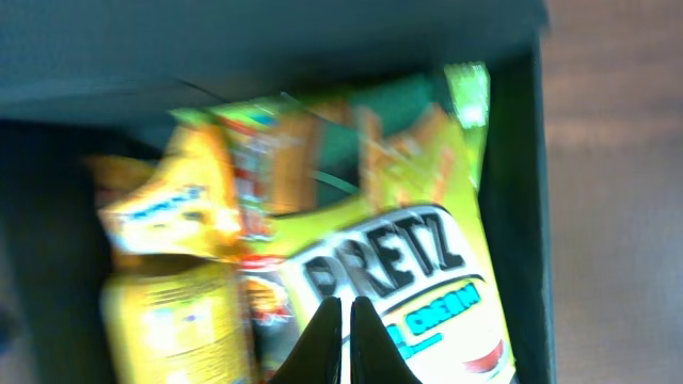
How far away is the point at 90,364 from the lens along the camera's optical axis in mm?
153

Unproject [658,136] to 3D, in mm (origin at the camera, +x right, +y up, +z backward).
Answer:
(180, 32, -196)

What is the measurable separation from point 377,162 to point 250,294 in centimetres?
11.0

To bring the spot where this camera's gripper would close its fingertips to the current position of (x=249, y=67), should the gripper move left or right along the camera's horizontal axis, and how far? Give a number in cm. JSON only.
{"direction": "left", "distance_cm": 3.0}

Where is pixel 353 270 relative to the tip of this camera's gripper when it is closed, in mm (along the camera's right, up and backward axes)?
(4, 6, -28)

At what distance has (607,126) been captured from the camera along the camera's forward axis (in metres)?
0.195

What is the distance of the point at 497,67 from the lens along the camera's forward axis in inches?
5.16

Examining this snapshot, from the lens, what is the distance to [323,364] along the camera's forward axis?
2.36 inches

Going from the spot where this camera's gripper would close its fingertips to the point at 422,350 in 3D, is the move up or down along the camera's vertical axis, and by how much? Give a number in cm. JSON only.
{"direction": "down", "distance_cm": 2.3}

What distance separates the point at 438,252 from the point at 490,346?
40 millimetres

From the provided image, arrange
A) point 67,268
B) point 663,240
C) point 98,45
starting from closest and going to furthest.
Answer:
point 98,45 → point 67,268 → point 663,240

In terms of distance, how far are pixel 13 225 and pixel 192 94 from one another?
80mm

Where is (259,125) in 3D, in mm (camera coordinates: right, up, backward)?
(-39, 31, -162)

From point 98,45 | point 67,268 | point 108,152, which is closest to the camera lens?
point 98,45

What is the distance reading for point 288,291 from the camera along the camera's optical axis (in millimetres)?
131

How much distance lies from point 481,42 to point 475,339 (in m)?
0.103

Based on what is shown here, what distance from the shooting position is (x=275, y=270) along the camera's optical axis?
0.562ft

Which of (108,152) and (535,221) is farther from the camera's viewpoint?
(108,152)

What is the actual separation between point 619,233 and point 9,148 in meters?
0.300

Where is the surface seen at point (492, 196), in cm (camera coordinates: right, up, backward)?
(6.3, -0.2, -14.6)

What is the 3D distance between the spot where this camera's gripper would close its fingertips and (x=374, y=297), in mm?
30

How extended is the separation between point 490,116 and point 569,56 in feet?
0.308

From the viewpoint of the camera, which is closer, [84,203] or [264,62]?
[264,62]

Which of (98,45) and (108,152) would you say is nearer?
(98,45)

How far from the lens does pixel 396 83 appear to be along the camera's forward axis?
126 millimetres

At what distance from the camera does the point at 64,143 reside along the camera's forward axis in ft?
0.500

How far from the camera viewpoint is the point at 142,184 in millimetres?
156
